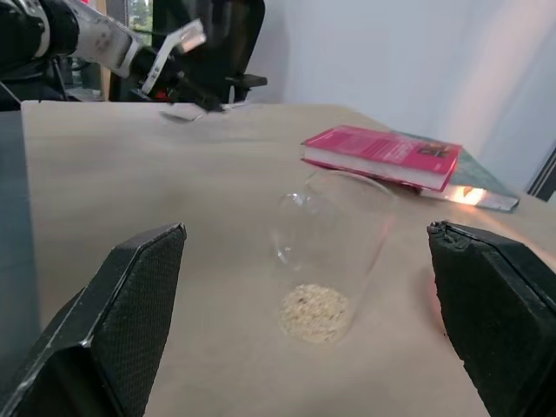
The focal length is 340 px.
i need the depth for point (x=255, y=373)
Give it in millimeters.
237 millimeters
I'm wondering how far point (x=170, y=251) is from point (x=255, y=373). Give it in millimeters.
182 millimeters
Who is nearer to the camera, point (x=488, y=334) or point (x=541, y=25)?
Point (x=488, y=334)
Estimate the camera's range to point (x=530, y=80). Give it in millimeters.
794 millimeters
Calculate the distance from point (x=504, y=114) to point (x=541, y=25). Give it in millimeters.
200 millimeters
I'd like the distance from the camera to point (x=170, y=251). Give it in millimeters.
89 millimeters
